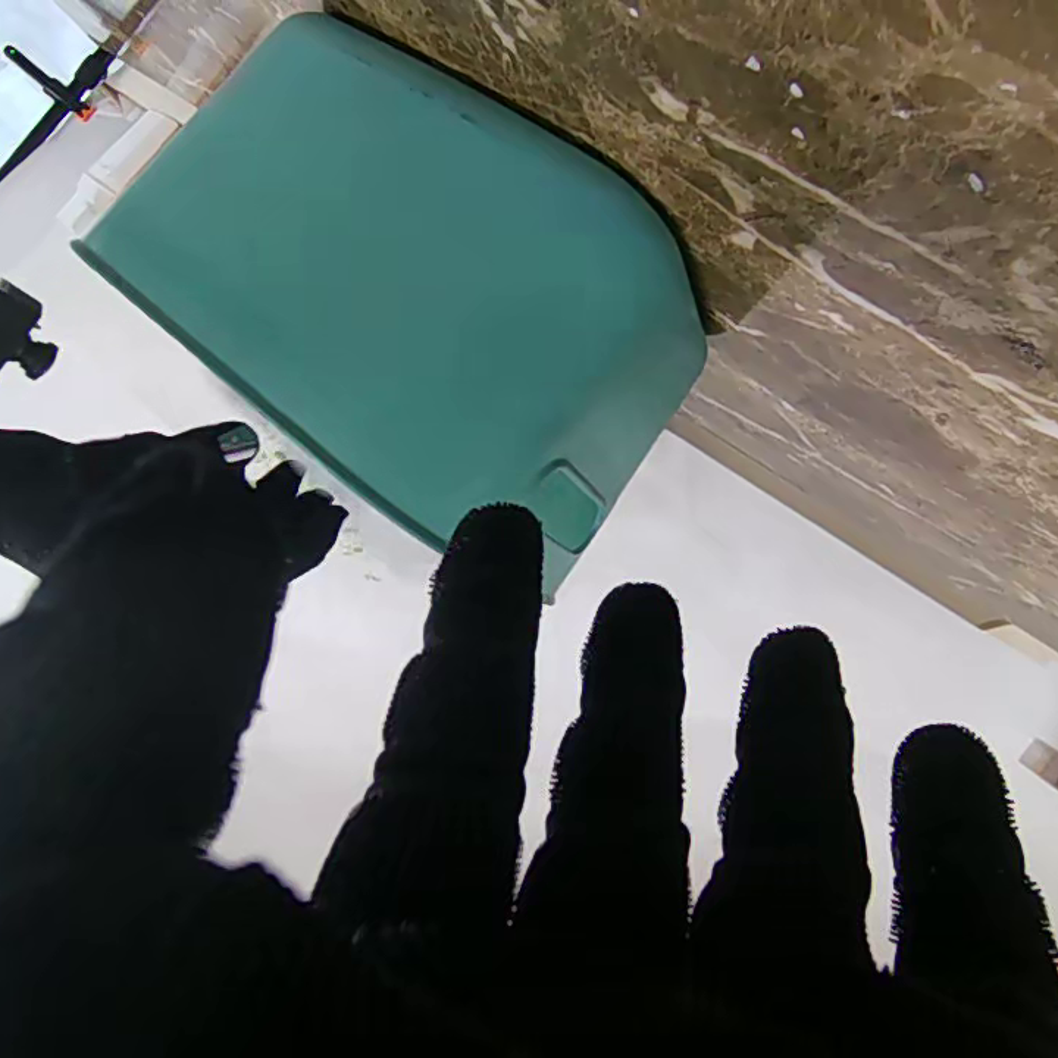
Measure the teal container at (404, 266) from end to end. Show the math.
Real size ≈ 23.6 cm
Endpoints: (213, 98), (637, 464)
Size in pixels = √((637 - 213)² + (464 - 98)²) = 560 px
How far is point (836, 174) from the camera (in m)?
0.212
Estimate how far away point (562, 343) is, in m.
0.285
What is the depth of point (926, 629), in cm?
56.1
